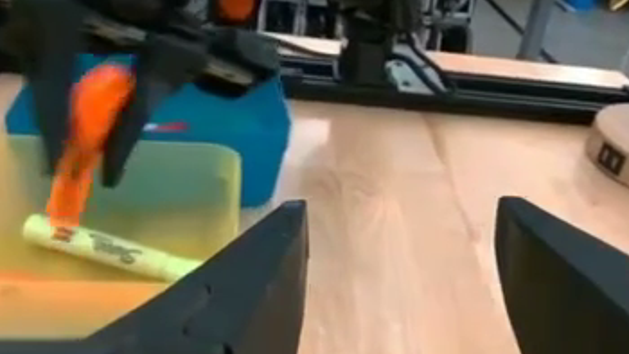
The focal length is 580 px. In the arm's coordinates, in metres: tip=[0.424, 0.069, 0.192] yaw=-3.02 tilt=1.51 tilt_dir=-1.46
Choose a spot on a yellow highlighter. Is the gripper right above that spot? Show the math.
Yellow highlighter: at (114, 256)
Spot straight below the gripper: below the picture
Error right in the picture ~ -0.124 m
Error up in the picture ~ 0.180 m
Picture right, in the arm's axes = (cos(yaw), sin(yaw)) = (cos(-3.02), sin(-3.02)) = (-0.993, -0.121)
Picture up, in the arm's axes = (-sin(yaw), cos(yaw)) = (0.121, -0.993)
Move = error right * picture right + error up * picture up = -0.124 * (-0.993, -0.121) + 0.180 * (0.121, -0.993) = (0.145, -0.164) m
Target = tip + move = (0.424, 0.069) + (0.145, -0.164) = (0.569, -0.095) m
Distance to move = sqrt(0.145**2 + (-0.164)**2) = 0.219 m
Lined up (within 0.02 m)? 0.219 >= 0.02, so no
